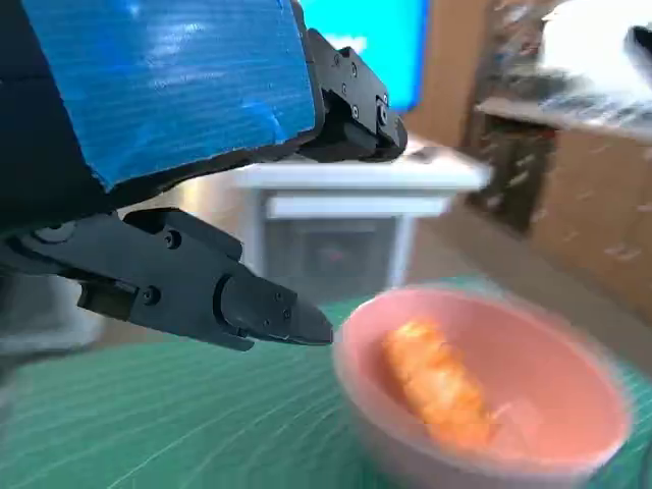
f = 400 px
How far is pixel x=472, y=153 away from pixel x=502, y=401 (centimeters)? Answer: 302.6
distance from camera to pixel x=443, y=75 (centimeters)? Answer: 290.3
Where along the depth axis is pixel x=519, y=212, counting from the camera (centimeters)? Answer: 268.7
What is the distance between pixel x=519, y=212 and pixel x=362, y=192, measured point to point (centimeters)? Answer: 205.1
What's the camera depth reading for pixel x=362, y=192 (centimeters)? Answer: 103.9
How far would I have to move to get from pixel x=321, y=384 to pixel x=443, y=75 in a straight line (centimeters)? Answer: 300.4
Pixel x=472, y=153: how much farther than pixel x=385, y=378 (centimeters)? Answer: 275.3
